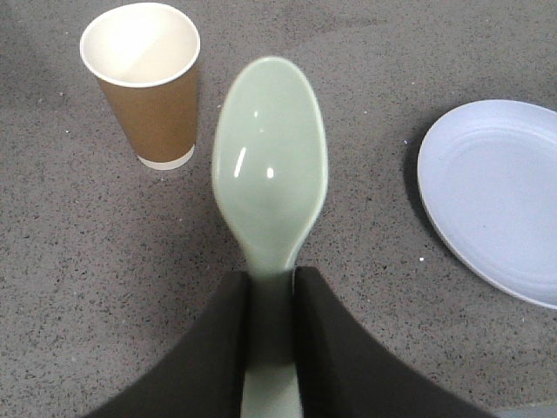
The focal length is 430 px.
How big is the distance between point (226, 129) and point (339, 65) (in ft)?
1.360

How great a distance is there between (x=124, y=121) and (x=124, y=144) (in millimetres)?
83

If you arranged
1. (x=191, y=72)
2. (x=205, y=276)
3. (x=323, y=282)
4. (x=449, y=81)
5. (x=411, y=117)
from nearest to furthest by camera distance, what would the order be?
(x=323, y=282)
(x=191, y=72)
(x=205, y=276)
(x=411, y=117)
(x=449, y=81)

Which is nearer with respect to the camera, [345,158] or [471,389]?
[471,389]

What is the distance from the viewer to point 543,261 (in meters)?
0.386

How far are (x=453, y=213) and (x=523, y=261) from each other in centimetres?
7.1

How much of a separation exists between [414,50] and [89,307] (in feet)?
1.499

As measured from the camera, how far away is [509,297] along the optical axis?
373 millimetres

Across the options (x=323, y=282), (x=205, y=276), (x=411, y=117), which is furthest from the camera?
(x=411, y=117)

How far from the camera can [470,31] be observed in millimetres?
552

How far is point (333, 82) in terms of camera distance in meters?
0.492

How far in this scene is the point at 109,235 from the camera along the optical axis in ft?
1.243

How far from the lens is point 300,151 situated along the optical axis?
124 mm

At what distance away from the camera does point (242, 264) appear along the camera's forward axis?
1.225 ft

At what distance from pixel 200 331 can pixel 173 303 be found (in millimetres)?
283

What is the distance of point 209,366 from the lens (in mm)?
72

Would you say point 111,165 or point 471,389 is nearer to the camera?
point 471,389

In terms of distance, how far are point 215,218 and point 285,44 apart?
24.7 cm

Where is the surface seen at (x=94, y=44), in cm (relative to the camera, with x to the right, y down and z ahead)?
(-13.1, -11.1, 33.0)

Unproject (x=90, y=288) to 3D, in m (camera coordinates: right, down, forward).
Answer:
(-0.144, 0.082, 0.354)

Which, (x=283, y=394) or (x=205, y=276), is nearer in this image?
(x=283, y=394)

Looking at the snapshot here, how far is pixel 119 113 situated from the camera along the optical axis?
0.343 meters

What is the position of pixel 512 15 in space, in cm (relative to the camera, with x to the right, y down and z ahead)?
(33.0, -23.3, 57.5)
